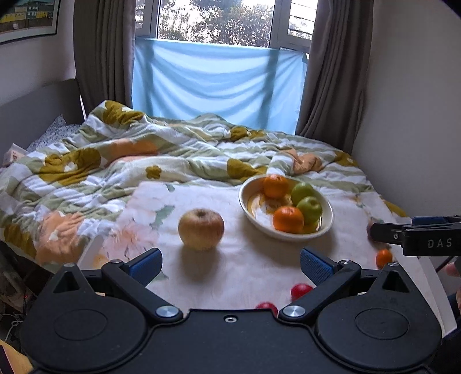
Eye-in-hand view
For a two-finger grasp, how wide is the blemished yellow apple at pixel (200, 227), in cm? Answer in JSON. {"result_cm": 7}
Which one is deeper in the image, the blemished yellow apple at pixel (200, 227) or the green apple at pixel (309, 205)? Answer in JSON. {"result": "green apple"}
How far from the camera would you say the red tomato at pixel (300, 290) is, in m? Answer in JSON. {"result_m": 0.27}
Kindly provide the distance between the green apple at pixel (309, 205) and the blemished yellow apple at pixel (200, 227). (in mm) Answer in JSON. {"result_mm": 208}
